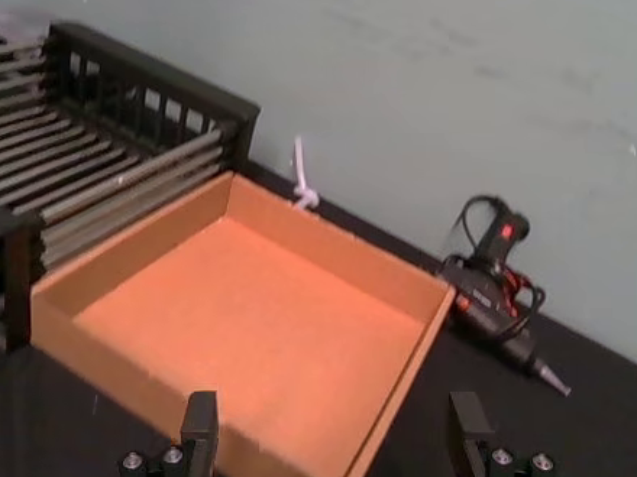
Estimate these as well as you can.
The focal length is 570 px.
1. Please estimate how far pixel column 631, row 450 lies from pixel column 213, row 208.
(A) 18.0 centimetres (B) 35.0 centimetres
(B)
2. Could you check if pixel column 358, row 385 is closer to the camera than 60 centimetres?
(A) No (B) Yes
(B)
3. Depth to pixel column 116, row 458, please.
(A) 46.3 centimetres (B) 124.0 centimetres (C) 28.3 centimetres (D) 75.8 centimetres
(C)
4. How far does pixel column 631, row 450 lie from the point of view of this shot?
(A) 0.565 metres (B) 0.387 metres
(B)
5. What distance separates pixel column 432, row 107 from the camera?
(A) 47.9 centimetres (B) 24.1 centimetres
(A)
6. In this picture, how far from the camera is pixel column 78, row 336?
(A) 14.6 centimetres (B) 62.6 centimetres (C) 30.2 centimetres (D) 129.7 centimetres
(C)
